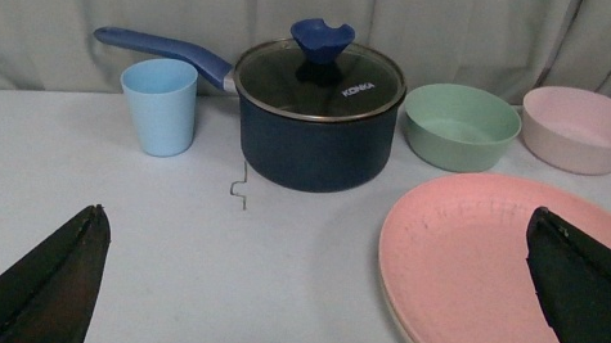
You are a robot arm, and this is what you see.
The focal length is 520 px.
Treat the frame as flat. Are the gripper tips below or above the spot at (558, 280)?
above
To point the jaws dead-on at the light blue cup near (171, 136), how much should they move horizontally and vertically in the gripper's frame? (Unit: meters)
left by 0.10 meters, then down by 0.23 meters
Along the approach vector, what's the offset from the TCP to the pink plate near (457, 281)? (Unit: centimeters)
20 centimeters
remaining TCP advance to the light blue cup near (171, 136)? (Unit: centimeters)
36 centimeters
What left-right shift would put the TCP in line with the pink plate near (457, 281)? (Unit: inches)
right by 6 inches
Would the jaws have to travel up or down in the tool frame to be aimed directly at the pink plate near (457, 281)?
down
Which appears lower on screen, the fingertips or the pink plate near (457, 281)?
the pink plate near (457, 281)
